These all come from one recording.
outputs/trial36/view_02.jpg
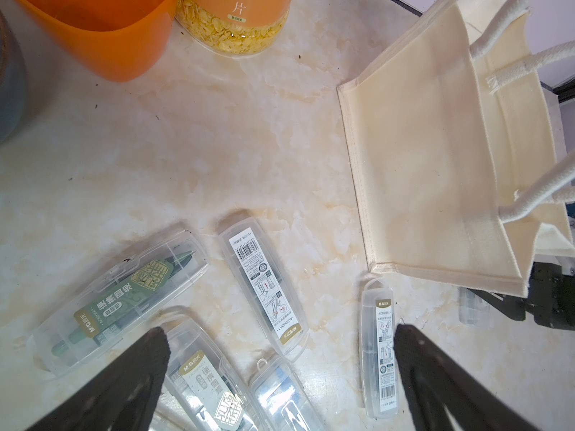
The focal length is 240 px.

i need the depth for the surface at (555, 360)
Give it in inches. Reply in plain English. The surface at (555, 360) is at a depth of 17.8 inches.
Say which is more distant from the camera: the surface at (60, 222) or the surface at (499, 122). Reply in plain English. Between the surface at (60, 222) and the surface at (499, 122), the one lying at greater depth is the surface at (499, 122).
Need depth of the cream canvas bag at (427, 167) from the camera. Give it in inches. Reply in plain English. The cream canvas bag at (427, 167) appears at a camera distance of 9.1 inches.
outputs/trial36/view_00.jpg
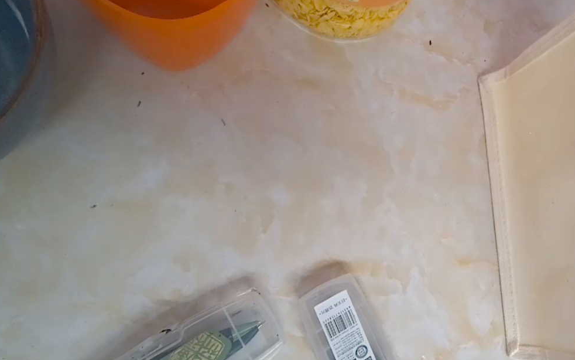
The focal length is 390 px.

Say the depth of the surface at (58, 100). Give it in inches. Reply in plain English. Measured from the camera, the surface at (58, 100) is 11.1 inches away.
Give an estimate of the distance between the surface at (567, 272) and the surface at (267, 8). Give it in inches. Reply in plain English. The actual distance between the surface at (567, 272) and the surface at (267, 8) is close to 11.5 inches.
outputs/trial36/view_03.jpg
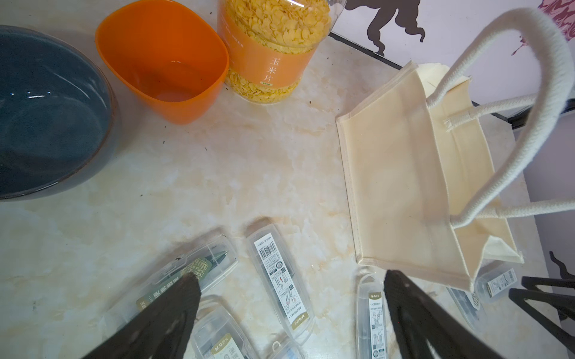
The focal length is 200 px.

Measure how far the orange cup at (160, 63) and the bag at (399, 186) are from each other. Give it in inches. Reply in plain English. In the real scene, the orange cup at (160, 63) and the bag at (399, 186) are separated by 13.9 inches, point to point.
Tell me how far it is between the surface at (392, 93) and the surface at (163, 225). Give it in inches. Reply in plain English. The surface at (392, 93) and the surface at (163, 225) are 12.9 inches apart.
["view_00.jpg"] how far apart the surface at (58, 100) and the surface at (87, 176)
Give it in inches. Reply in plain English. The straight-line distance between the surface at (58, 100) and the surface at (87, 176) is 1.8 inches.
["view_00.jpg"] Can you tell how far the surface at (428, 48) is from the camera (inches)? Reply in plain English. The surface at (428, 48) lies at roughly 13.3 inches from the camera.
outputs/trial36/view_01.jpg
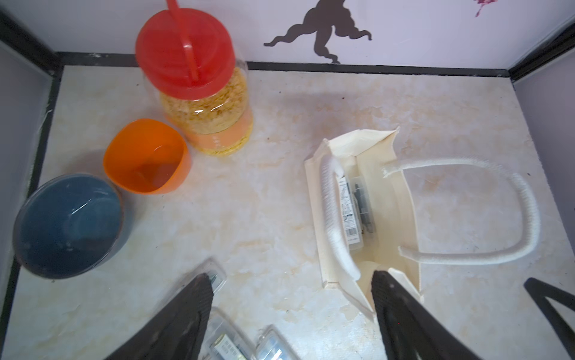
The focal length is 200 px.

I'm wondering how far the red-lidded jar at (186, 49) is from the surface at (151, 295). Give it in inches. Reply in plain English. The distance from the surface at (151, 295) to the red-lidded jar at (186, 49) is 14.3 inches.
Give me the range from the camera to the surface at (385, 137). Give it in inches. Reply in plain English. The estimated depth of the surface at (385, 137) from the camera is 12.3 inches.
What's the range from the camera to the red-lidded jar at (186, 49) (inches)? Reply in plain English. Measured from the camera, the red-lidded jar at (186, 49) is 7.5 inches away.
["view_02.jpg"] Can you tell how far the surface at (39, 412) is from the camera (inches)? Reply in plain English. The surface at (39, 412) has a depth from the camera of 6.9 inches.
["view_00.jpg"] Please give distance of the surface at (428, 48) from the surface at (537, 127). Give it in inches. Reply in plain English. Between the surface at (428, 48) and the surface at (537, 127), the distance is 4.6 inches.
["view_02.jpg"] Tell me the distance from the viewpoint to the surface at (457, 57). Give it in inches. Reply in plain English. Seen from the camera, the surface at (457, 57) lies at a depth of 7.9 inches.
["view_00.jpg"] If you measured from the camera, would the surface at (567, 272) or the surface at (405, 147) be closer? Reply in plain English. Between the surface at (567, 272) and the surface at (405, 147), the one that comes first in depth is the surface at (567, 272).
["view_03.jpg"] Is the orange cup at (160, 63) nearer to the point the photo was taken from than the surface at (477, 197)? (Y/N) N
